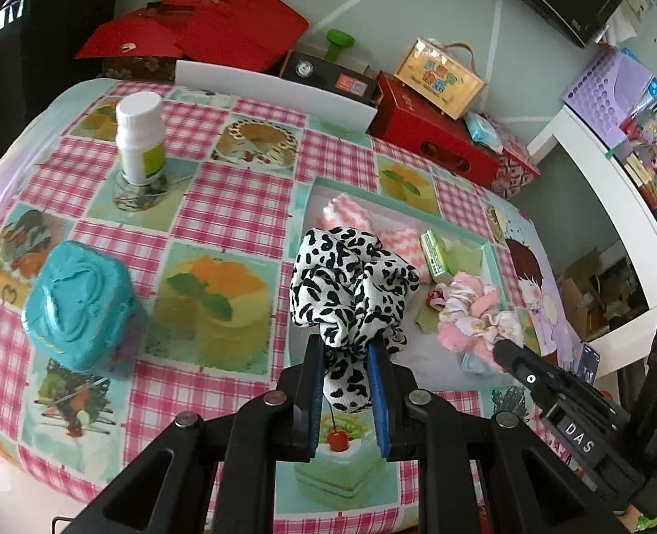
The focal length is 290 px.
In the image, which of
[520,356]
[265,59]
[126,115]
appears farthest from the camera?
[265,59]

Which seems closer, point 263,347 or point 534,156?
point 263,347

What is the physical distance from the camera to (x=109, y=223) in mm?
243

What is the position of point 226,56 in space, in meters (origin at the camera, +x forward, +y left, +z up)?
(0.397, 0.190, 0.381)

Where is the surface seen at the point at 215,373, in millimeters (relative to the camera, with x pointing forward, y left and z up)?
(220, 97, -89)

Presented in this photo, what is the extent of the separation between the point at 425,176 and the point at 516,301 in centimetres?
27.1

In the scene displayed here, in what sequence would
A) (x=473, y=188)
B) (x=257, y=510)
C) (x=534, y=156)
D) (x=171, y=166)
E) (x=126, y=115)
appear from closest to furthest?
(x=257, y=510) → (x=126, y=115) → (x=171, y=166) → (x=473, y=188) → (x=534, y=156)

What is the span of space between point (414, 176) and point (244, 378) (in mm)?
409

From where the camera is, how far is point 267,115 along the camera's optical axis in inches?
16.13

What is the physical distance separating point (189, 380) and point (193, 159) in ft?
0.87

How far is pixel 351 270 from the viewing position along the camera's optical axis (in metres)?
0.12

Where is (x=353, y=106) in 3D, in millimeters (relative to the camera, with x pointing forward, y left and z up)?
(483, -44, 302)

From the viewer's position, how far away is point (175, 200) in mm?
287

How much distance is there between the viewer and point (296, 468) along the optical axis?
19.6 centimetres

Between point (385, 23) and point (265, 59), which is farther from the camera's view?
point (385, 23)

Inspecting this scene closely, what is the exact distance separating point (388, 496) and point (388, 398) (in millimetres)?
214

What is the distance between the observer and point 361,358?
0.12 meters

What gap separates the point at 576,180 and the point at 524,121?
46.0cm

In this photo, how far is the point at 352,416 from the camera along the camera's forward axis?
238 mm

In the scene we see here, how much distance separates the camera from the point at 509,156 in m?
0.63

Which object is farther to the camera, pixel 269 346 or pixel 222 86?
pixel 222 86

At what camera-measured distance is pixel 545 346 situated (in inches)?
14.59

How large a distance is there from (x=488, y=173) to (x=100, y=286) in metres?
0.78
